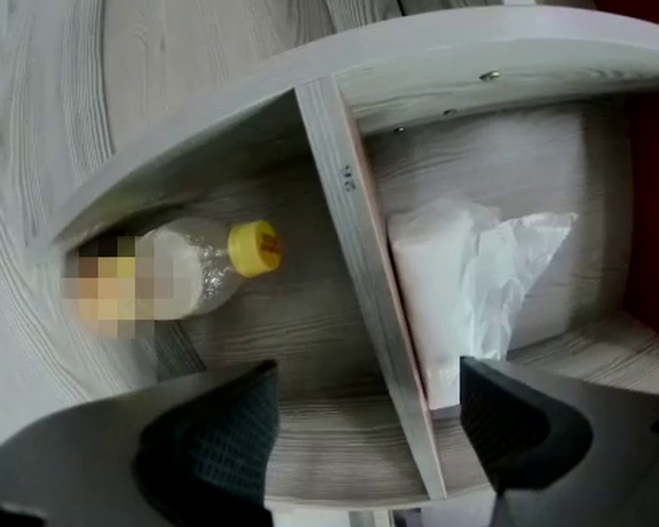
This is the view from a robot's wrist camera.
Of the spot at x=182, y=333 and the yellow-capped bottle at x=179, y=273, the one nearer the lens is the yellow-capped bottle at x=179, y=273.
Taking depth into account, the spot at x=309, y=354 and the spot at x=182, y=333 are 168 mm apart.
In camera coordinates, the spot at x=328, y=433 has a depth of 216 mm.
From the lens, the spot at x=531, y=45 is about 41 mm away.
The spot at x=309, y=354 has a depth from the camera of 262 mm.
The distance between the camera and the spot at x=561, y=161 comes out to 142 mm.
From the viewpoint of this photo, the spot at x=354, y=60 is 51 mm away.
